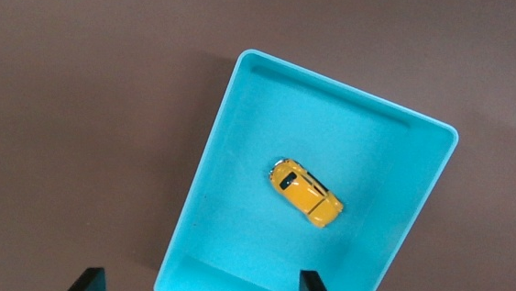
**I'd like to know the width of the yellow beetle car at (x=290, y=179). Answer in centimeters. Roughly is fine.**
5 cm or so.

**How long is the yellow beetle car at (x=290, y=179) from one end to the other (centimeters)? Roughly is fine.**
11 cm end to end.

